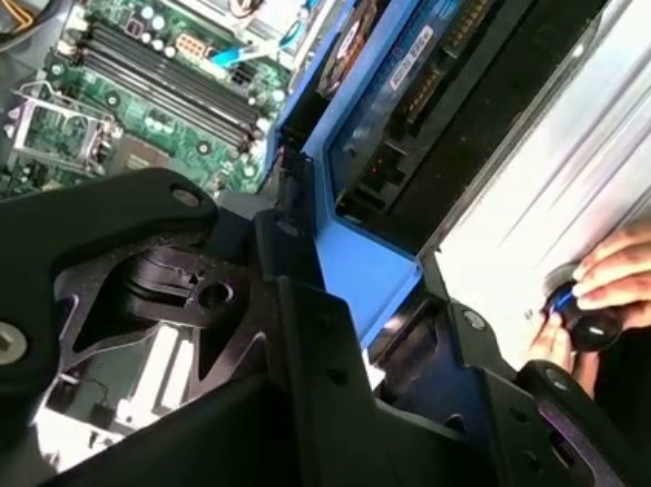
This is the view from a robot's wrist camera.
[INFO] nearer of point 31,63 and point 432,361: point 432,361
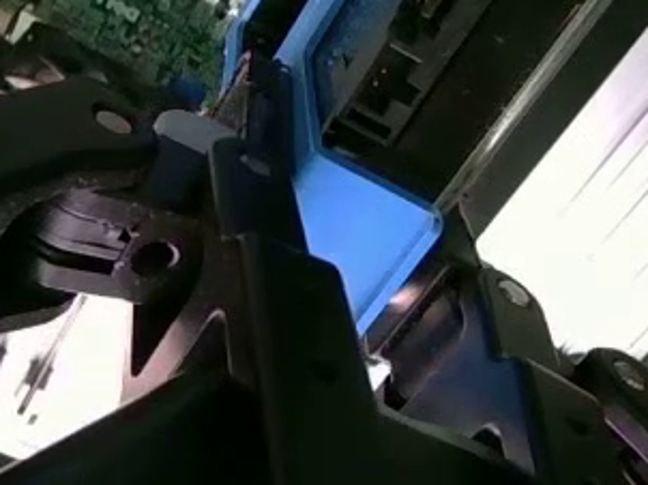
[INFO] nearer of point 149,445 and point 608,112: point 149,445
